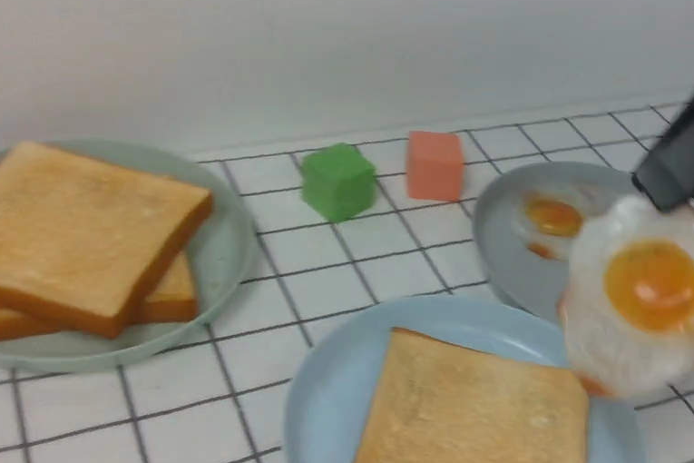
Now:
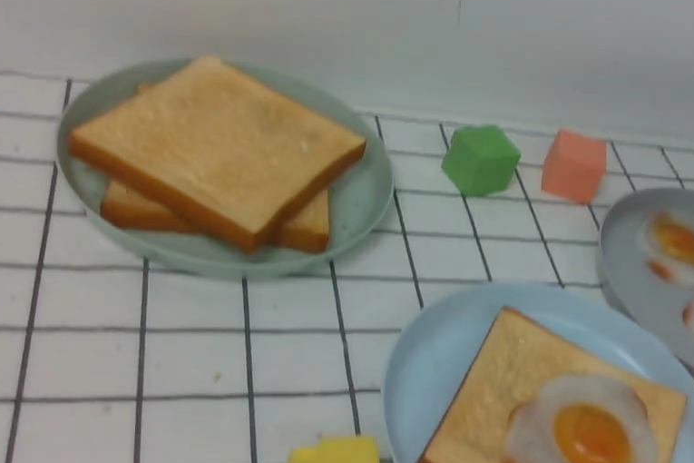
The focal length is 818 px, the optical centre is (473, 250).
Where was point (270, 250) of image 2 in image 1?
[138, 329]
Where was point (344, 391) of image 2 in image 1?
[247, 457]
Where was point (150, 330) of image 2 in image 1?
[32, 442]
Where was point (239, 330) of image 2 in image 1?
[125, 420]
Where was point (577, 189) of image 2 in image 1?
[441, 188]
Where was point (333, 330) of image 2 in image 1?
[223, 395]
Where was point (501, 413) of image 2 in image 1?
[410, 438]
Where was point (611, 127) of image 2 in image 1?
[468, 118]
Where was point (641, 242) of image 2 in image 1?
[517, 226]
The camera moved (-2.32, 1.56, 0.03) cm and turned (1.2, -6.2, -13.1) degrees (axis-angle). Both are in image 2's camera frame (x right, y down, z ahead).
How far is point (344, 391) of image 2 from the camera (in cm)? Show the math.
In image 1: (247, 457)
Lens distortion: small
Corrected for the turn = (247, 457) rotated by (-1.2, 6.2, 13.1) degrees = (297, 424)
Parallax in x = 297 - 344 = -47 px
Pixels from centre = 297 - 473 = -176 px
Depth = (focal length · move right - pixels from centre · move ahead) / parallax = (818 · (-2.32) - (-176) · 0.03) / (-47) = (-1897.76 - (-5.28)) / (-47) = -1892.48 / (-47) = 40.3 cm
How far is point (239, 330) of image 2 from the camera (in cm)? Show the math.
In image 1: (125, 420)
Lens distortion: small
Corrected for the turn = (125, 420) rotated by (-1.2, 6.2, 13.1) degrees = (194, 360)
Parallax in x = 194 - 239 = -45 px
Pixels from centre = 194 - 473 = -279 px
Depth = (focal length · move right - pixels from centre · move ahead) / parallax = (818 · (-2.32) - (-279) · 0.03) / (-45) = (-1897.76 - (-8.37)) / (-45) = -1889.39 / (-45) = 42.0 cm
